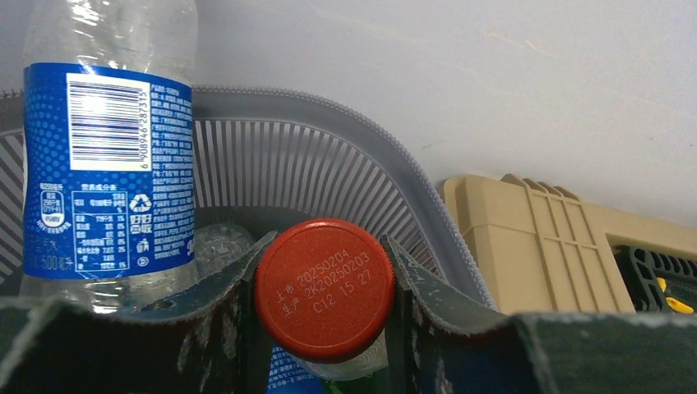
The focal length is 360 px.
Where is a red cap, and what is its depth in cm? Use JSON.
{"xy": [325, 274], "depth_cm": 10.6}
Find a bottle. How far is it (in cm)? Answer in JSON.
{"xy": [109, 48], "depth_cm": 13.4}
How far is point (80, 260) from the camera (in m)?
0.127
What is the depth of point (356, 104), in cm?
29.8
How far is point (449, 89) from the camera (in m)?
0.279
